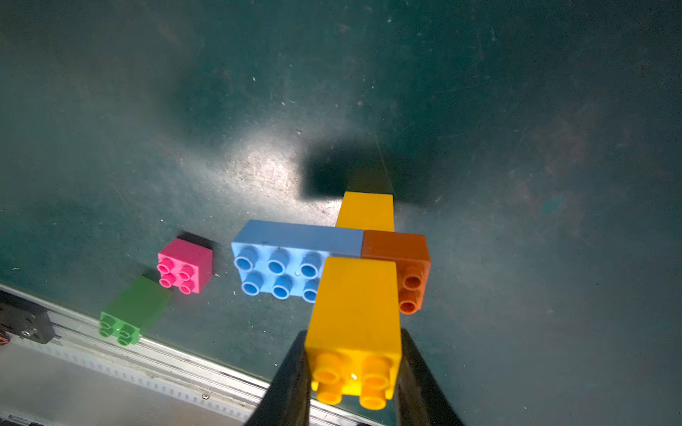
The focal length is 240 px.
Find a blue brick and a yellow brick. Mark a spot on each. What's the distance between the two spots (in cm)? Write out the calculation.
Blue brick: pixel (280, 252), depth: about 10.7 cm
Yellow brick: pixel (353, 345), depth: about 7.3 cm
Difference across the image: about 3.8 cm
Depth difference = 10.7 - 7.3 = 3.4 cm
Total distance = sqrt(difference across the image^2 + depth difference^2) = sqrt(3.8^2 + 3.4^2) = 5.1 cm
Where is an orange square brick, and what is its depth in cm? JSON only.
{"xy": [403, 249], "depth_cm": 10.5}
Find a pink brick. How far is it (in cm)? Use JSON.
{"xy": [185, 259], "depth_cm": 18.9}
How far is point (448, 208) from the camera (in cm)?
15.7
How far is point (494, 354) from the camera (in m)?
0.22
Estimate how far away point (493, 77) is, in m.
0.12
